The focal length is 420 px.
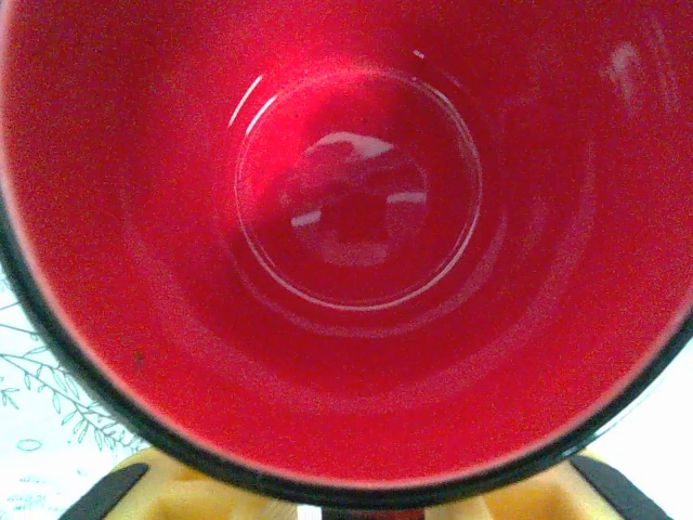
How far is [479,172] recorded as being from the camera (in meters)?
0.112

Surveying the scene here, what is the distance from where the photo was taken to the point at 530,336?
69mm

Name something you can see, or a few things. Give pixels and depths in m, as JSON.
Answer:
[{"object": "red mug", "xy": [357, 217], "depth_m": 0.122}]

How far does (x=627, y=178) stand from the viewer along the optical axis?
6.5 cm

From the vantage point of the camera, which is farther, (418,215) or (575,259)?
(418,215)

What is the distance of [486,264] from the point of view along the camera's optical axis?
0.333ft

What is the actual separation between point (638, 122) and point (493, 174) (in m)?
0.045

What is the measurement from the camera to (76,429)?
13.5 centimetres

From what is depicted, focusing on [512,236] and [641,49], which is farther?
[512,236]

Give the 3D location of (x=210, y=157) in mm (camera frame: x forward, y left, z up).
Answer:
(102, 34, 25)

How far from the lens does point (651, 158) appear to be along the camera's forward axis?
0.061 meters

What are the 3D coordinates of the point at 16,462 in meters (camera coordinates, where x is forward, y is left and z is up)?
(0.136, 0.108, -0.065)

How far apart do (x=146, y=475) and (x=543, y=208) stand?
0.085 metres

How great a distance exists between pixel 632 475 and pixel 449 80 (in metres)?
0.138

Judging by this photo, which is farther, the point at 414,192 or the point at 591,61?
the point at 414,192

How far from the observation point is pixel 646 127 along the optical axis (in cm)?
6.2

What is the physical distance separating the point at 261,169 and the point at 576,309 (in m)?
0.086

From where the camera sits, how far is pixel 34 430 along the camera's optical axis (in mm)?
135
